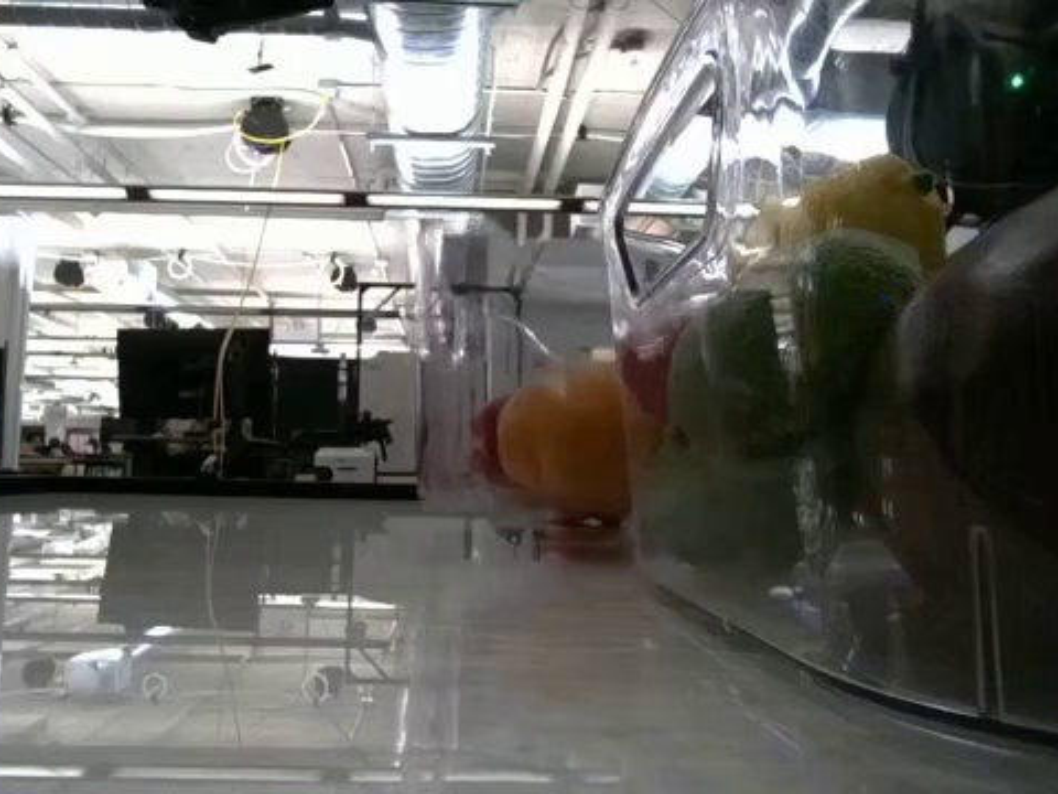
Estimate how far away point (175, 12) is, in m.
0.44
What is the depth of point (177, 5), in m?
0.44
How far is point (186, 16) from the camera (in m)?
0.44
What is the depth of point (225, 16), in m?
0.43
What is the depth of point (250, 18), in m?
0.43
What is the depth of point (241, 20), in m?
0.43
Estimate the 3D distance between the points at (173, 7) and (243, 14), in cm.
4.8
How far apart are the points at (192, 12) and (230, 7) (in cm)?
3.3
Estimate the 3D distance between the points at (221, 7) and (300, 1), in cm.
4.8
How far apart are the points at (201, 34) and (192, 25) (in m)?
0.01
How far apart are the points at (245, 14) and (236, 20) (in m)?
0.007
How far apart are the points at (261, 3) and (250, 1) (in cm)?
0.7
